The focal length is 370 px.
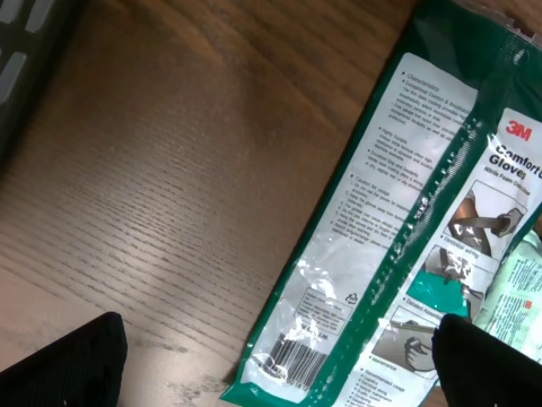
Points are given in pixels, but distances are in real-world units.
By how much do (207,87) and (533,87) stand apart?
0.643 ft

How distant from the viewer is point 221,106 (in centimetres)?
22.3

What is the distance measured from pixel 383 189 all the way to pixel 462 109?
0.066 meters

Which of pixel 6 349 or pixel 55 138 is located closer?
pixel 55 138

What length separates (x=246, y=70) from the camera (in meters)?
0.219

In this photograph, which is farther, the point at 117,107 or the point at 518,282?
the point at 518,282

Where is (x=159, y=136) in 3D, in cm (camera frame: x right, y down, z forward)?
(-6.8, -4.1, 22.4)

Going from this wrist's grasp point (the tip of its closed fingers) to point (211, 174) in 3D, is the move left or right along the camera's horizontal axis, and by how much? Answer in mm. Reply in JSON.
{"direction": "left", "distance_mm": 38}

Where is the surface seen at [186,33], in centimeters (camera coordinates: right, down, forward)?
(-4.9, -9.8, 21.2)

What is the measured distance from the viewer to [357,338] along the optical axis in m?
0.247

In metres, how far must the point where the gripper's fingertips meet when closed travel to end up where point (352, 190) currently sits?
0.150

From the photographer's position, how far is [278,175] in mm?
235

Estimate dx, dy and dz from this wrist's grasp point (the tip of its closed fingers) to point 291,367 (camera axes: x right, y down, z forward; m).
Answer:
(0.014, 0.079, 0.156)

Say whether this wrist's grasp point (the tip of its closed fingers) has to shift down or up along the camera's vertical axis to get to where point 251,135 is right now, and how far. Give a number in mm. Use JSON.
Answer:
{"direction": "up", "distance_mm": 76}

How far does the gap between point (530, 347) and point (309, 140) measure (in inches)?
8.51

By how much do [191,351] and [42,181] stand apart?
0.148 m

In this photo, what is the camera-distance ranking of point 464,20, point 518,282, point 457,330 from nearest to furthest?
point 457,330, point 464,20, point 518,282

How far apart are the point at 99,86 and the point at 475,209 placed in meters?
0.240

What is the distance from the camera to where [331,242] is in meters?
0.236

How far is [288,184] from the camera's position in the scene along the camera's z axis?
23.7cm

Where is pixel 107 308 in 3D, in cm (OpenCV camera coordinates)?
(-10.9, 7.0, 24.7)

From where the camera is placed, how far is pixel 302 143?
23.1cm

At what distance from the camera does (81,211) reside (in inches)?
9.09

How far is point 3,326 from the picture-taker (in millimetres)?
244

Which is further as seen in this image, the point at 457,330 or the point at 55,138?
the point at 55,138

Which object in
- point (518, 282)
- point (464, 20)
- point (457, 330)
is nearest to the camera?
point (457, 330)

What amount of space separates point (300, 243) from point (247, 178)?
5.6cm
